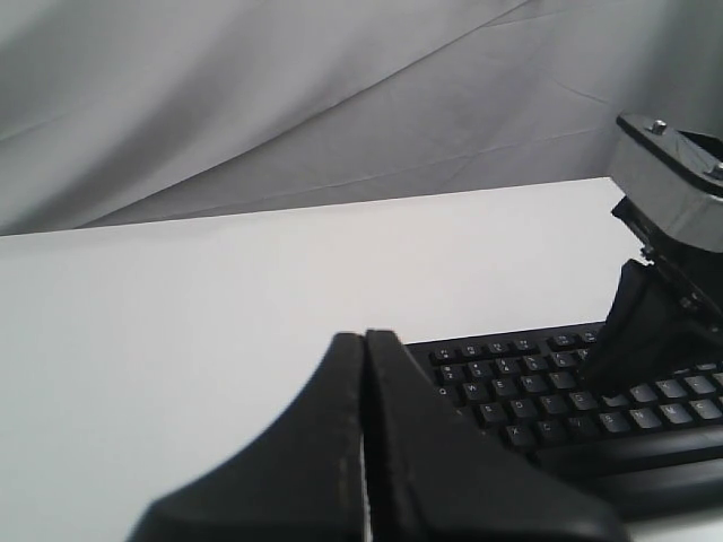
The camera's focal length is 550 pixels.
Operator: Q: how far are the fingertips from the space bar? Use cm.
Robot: 27.7cm.
